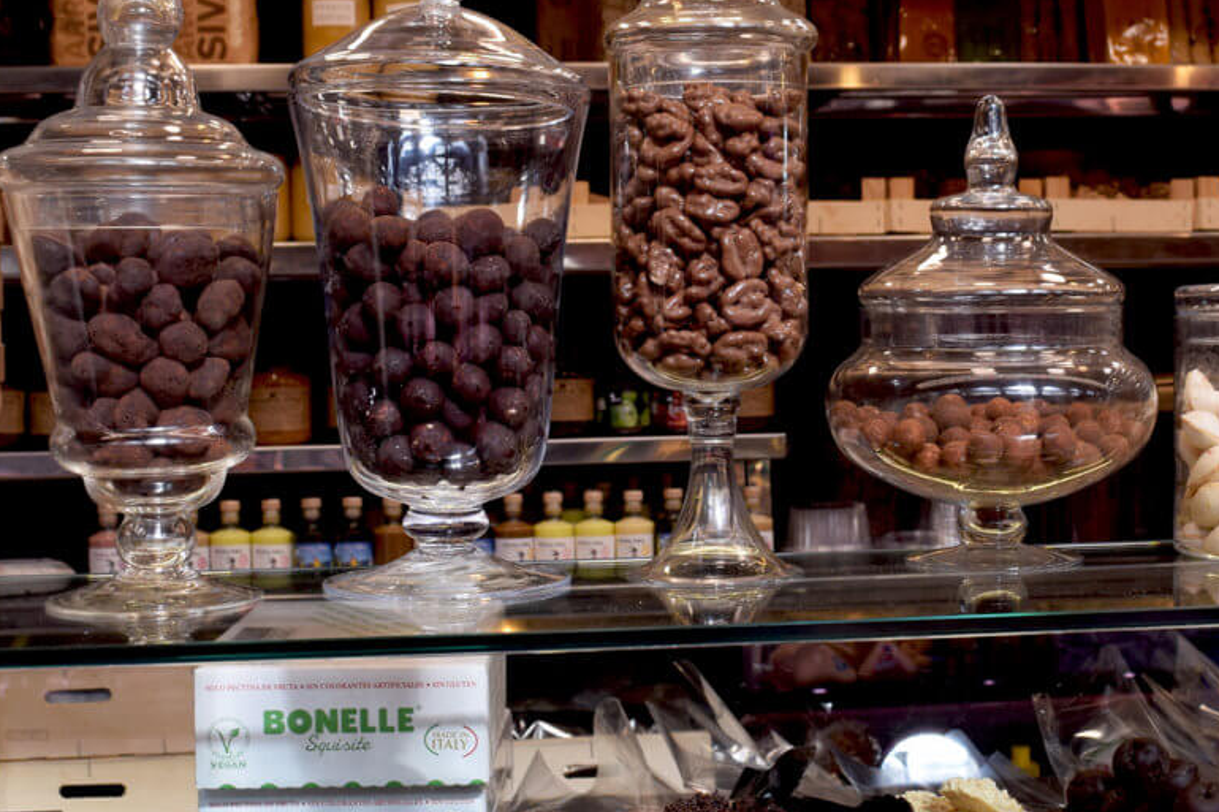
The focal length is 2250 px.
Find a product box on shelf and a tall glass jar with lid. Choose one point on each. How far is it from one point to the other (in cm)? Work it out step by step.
Product box on shelf: at (349, 724), depth ≈ 126.6 cm
Tall glass jar with lid: at (442, 269), depth ≈ 117.8 cm
Offset across the image ≈ 25.7 cm
Depth offset = 126.6 − 117.8 = 8.8 cm
Distance = √(offset across the image² + depth offset²) = √(25.7² + 8.8²) = 27.2 cm
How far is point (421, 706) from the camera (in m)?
1.27
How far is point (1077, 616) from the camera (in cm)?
119.0
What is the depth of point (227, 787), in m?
1.27
